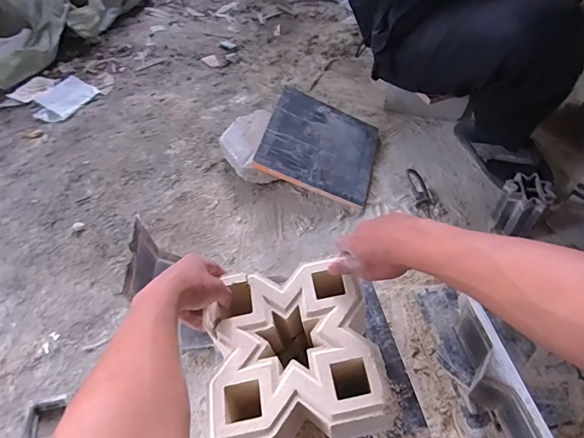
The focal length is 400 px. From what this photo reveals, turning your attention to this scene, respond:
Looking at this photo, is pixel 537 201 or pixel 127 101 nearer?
pixel 537 201

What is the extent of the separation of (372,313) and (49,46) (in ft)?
4.243

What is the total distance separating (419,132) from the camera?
97.6cm

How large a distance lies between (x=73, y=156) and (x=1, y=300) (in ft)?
1.261

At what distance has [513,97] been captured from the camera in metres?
0.576

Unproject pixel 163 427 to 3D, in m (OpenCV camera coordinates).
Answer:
(-0.074, 0.121, 0.239)

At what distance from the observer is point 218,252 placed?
32.21 inches

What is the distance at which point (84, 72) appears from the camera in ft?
4.184

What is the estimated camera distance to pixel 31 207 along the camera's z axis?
0.941 metres

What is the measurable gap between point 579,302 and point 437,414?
451 mm

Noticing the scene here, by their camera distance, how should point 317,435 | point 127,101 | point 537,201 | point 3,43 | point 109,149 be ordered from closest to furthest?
1. point 317,435
2. point 537,201
3. point 109,149
4. point 127,101
5. point 3,43

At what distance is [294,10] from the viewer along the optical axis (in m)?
1.426

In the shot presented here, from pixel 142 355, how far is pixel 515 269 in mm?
269

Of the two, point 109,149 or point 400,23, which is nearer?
point 400,23

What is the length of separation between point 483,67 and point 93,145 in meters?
0.906

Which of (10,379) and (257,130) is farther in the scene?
(257,130)

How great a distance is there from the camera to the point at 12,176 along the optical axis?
100.7 centimetres

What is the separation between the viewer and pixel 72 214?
916mm

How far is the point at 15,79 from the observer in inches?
49.92

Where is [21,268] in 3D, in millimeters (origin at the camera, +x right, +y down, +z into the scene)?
(-535, 98, 834)

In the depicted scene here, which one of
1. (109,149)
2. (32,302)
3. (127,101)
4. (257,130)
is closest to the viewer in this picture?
(32,302)

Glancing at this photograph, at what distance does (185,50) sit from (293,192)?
712 millimetres

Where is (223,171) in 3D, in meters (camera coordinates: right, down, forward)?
(-0.155, -0.109, 0.943)
